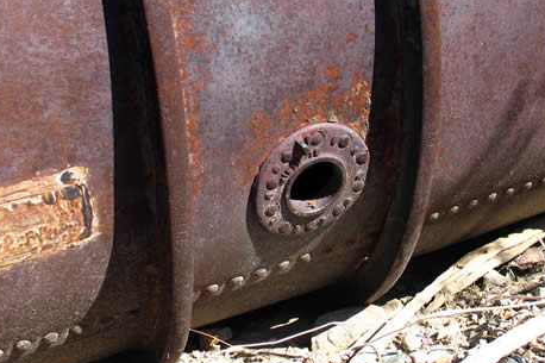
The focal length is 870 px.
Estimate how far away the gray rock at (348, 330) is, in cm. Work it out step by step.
Edge pixels: (310, 339), (384, 321)
Actual size ~ 23.8 cm
Apparent size = sqrt((384 - 310)**2 + (339 - 321)**2) = 76 px
Distance = focal length * actual size / apparent size = 870 * 23.8 / 76 = 272.4 cm
